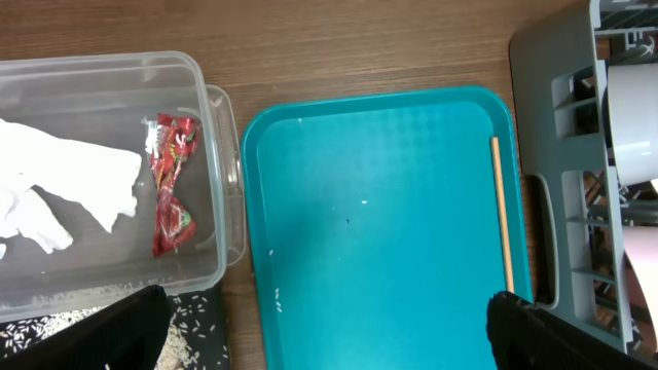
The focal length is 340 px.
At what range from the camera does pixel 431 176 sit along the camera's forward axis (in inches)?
14.90

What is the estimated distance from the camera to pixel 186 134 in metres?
0.301

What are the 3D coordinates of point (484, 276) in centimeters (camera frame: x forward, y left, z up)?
(38.6, -18.0, -10.6)

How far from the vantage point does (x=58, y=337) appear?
6.3cm

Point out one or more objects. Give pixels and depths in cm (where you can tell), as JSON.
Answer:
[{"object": "clear rectangular plastic tub", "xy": [222, 195]}, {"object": "red-and-silver foil wrapper", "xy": [169, 184], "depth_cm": 30.5}, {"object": "crumpled white paper tissue", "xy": [62, 190], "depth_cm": 30.8}, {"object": "teal serving tray", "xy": [391, 226], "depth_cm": 37.3}]

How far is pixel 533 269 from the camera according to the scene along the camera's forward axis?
1.296ft

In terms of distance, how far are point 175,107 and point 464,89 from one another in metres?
0.310

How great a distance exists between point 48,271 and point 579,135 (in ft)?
1.761

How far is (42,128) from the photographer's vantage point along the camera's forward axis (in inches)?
12.80

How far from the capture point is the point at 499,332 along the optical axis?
0.297 ft

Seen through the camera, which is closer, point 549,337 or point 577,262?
point 549,337

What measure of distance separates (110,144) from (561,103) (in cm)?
45.6

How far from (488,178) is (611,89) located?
0.453 ft

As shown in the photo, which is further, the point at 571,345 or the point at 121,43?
the point at 121,43

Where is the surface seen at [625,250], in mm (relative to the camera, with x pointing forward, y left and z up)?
(295, -263, -57)

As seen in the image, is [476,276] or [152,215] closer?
[152,215]

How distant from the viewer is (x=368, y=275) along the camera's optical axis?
37.0cm

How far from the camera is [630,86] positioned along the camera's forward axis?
0.941ft
